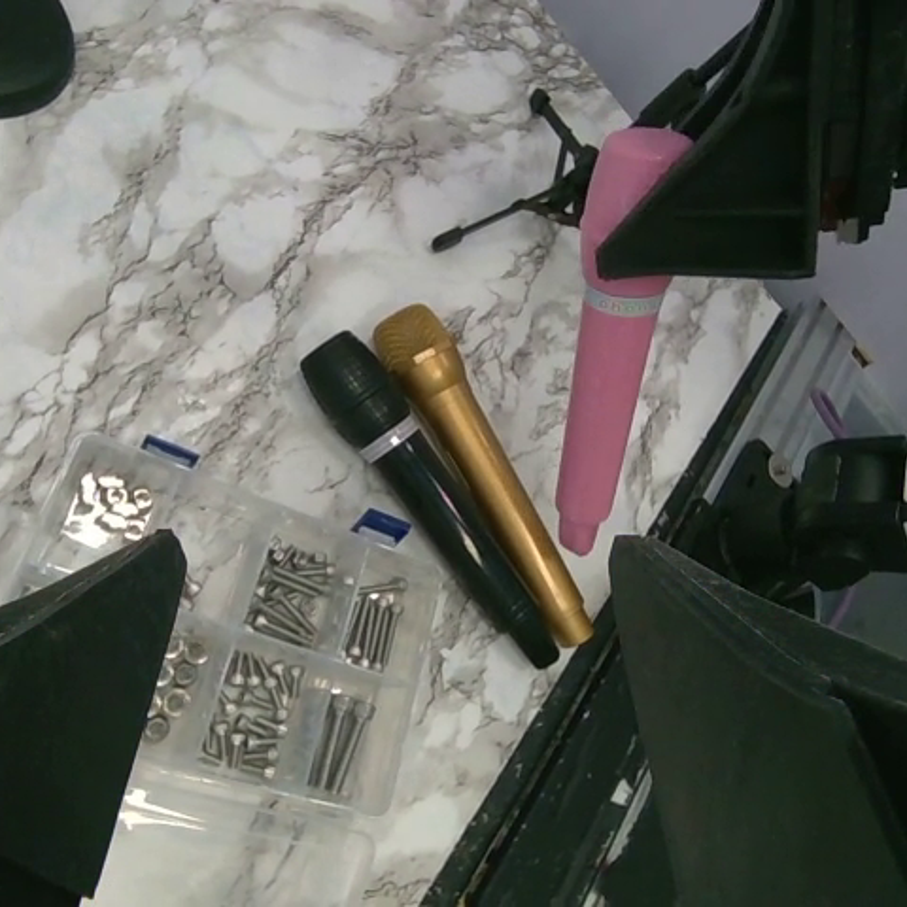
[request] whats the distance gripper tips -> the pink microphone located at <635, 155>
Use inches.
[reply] 8.3 in
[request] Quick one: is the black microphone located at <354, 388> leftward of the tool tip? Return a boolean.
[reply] True
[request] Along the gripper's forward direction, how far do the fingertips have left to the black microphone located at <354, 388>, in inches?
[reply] 8.4 in
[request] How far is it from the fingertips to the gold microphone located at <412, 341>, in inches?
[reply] 11.7 in
